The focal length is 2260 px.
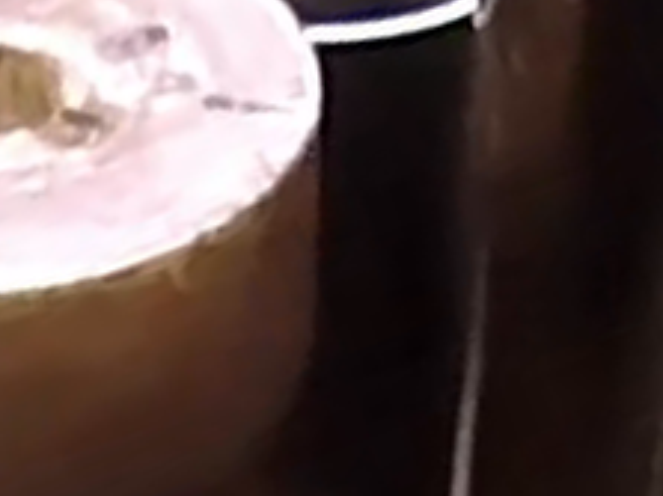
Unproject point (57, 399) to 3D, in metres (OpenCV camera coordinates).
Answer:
(-0.057, 0.032, 0.470)

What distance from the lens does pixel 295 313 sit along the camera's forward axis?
0.52 metres

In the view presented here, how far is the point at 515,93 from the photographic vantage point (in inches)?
21.39

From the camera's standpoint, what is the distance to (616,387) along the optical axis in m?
0.59

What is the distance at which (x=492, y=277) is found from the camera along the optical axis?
1.926 feet

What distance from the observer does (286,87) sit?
1.654 ft

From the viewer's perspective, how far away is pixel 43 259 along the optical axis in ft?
1.50

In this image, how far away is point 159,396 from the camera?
47.8 cm

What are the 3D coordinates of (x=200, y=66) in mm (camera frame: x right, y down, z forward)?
(-30, -41, 511)

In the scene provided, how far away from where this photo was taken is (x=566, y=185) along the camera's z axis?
1.800 ft

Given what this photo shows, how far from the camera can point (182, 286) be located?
0.46 metres

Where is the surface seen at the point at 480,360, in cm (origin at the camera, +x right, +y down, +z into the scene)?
(3.9, 3.0, 60.2)
